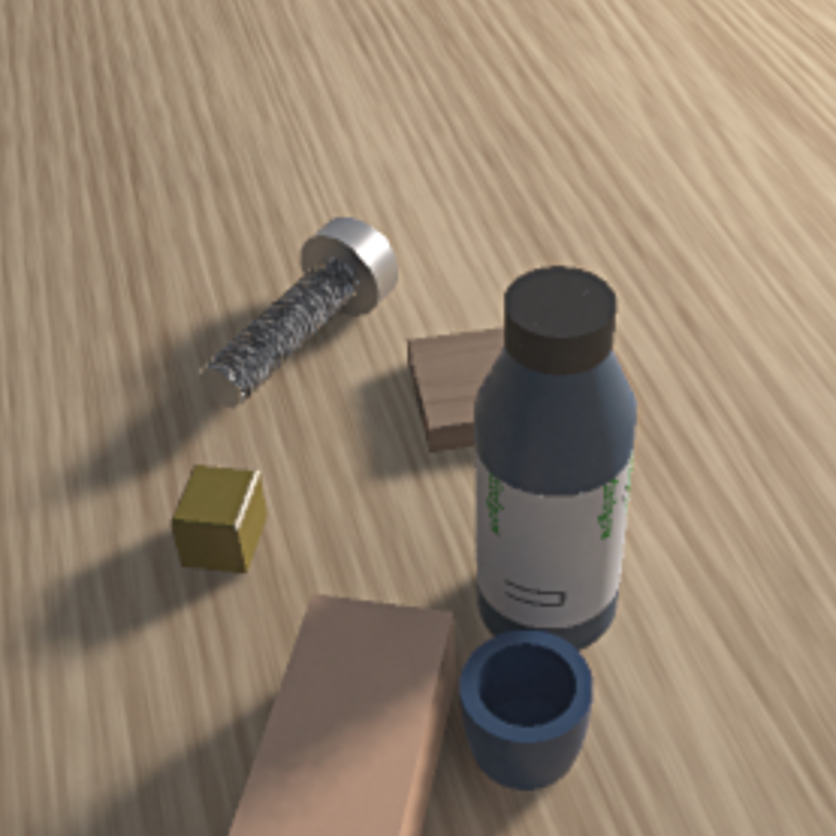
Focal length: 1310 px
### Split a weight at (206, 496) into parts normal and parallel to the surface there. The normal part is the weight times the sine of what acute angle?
Around 90 degrees

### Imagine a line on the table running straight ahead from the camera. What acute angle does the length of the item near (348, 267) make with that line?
Around 34 degrees

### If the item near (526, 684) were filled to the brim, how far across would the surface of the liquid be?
Around 2.8 cm

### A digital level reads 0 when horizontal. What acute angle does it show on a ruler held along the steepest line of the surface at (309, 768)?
Around 0 degrees

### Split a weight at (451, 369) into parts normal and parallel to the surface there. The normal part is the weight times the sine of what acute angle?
Around 90 degrees

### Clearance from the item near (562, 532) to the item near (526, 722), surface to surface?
Around 1.3 cm

